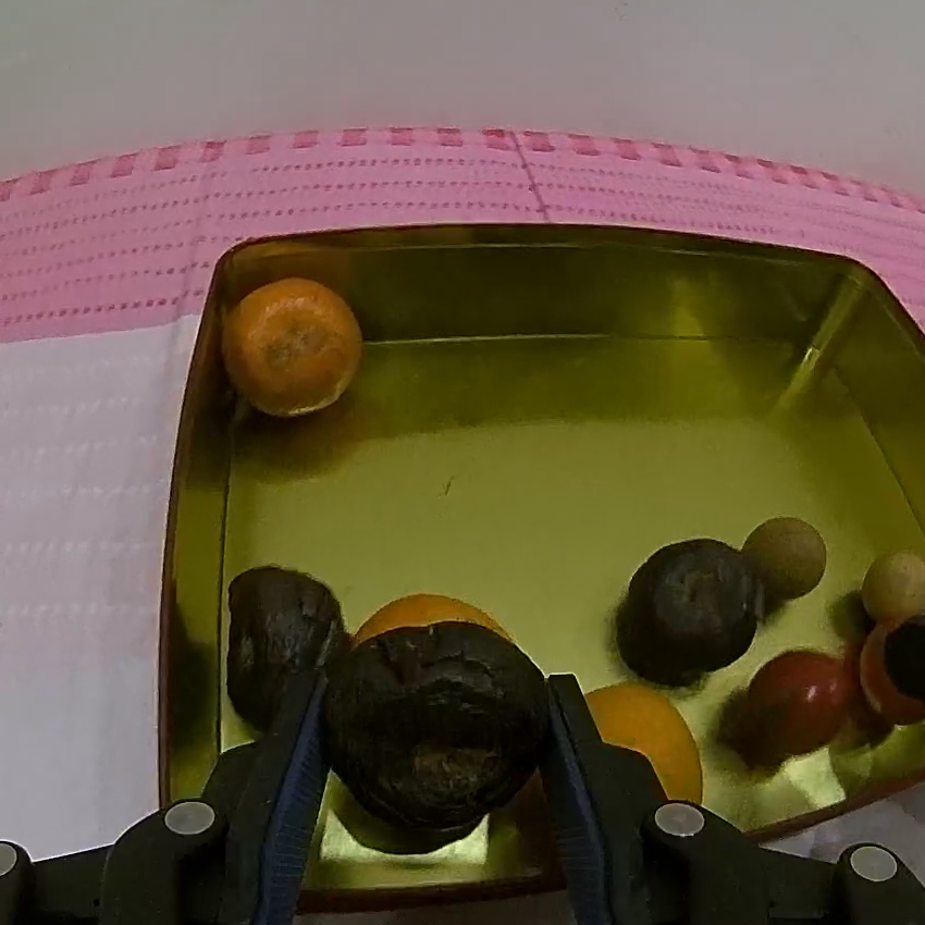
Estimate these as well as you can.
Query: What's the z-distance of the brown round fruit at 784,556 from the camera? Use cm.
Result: Depth: 17.0 cm.
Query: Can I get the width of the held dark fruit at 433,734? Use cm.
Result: Something like 3.8 cm.
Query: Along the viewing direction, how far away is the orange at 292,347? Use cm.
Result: Estimated at 18.5 cm.
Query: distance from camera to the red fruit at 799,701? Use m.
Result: About 0.141 m from the camera.
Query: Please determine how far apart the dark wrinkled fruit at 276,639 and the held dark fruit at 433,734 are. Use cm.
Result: About 5.0 cm.
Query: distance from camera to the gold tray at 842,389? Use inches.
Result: The gold tray at 842,389 sits about 9.2 in away.
